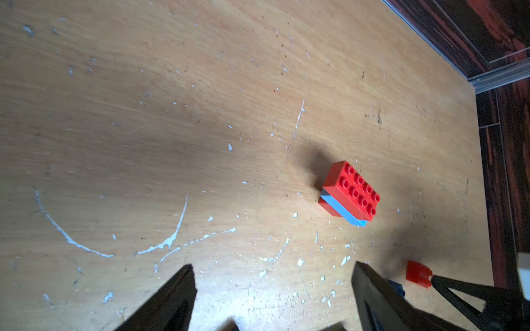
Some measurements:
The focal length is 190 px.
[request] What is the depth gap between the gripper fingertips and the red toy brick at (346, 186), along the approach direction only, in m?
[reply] 0.101 m.
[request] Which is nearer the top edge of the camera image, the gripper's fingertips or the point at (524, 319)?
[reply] The gripper's fingertips.
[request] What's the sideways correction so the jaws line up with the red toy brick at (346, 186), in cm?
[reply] Right: 7.8 cm.
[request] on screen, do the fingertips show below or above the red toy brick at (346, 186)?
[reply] Below.
